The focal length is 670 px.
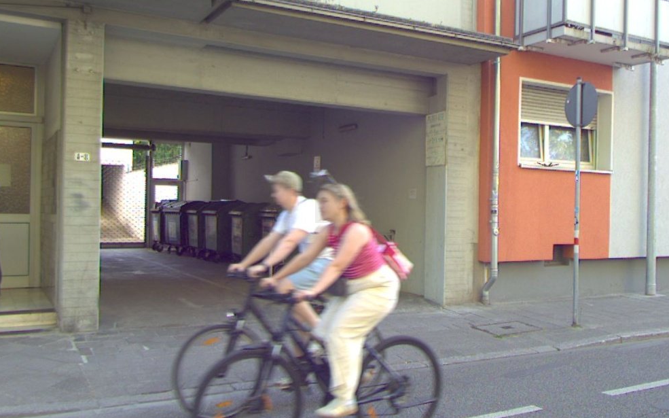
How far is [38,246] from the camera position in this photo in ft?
32.1

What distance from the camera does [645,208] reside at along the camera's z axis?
11.5 meters

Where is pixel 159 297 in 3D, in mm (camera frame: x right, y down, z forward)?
(-2458, 1197, 9621)

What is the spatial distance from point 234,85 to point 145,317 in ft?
10.2

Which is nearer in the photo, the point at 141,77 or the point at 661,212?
the point at 141,77

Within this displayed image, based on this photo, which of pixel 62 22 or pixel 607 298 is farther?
pixel 607 298

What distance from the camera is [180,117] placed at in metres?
13.4

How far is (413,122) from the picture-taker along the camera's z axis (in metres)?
10.9

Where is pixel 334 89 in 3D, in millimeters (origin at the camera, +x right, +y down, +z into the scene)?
(12, -1674, 9749)

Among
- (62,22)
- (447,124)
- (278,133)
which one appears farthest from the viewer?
(278,133)

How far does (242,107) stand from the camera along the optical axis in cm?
1393

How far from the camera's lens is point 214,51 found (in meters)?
8.90

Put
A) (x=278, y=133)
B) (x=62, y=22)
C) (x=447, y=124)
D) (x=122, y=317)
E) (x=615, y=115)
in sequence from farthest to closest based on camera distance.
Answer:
(x=278, y=133) > (x=615, y=115) > (x=447, y=124) > (x=122, y=317) > (x=62, y=22)

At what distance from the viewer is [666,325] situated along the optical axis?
875 cm

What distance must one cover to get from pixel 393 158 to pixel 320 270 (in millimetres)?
7093

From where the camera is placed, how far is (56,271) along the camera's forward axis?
7.55 m

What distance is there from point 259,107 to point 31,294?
6060mm

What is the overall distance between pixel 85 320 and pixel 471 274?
554cm

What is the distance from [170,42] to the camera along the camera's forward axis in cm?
863

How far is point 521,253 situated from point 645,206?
282 cm

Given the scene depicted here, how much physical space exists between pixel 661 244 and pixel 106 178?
1120 inches

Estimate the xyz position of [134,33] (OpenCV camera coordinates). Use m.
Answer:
(-2.47, -2.09, 8.42)

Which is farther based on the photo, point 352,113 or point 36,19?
point 352,113
